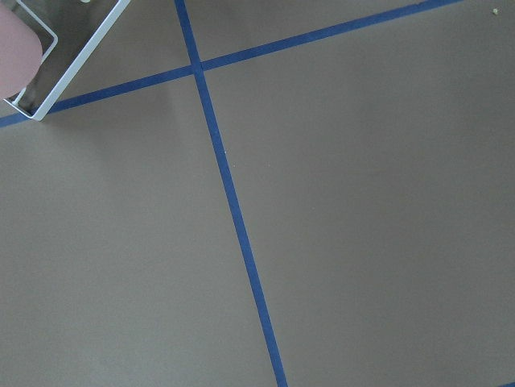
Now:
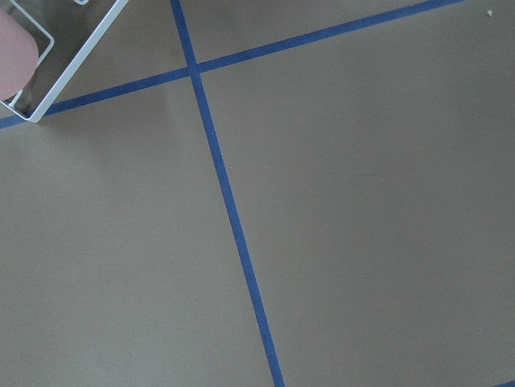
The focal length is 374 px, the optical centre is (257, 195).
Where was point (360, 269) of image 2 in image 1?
[363, 269]
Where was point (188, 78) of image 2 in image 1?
[192, 76]
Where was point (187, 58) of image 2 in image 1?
[191, 56]
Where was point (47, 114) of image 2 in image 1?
[51, 112]
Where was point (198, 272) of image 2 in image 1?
[201, 271]
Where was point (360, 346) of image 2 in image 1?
[364, 345]
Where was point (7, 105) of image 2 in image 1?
[11, 103]
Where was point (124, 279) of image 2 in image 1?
[127, 277]
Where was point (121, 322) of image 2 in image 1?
[124, 321]
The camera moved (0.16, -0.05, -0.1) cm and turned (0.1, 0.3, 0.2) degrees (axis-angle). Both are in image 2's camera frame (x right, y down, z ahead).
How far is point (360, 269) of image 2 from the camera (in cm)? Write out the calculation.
In image 1: (363, 269)
Lens distortion: small
Corrected for the turn = (363, 269) rotated by (-0.1, -0.3, -0.2) degrees = (361, 269)
Disparity in x = 361 - 360 = 1 px, too small to triangulate
Depth by eye: about 38.5 cm
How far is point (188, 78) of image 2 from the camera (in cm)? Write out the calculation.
In image 1: (192, 76)
Lens distortion: small
Corrected for the turn = (192, 76) rotated by (-0.1, -0.3, -0.2) degrees = (190, 77)
Disparity in x = 190 - 188 = 2 px, too small to triangulate
Depth by eye: about 38.2 cm
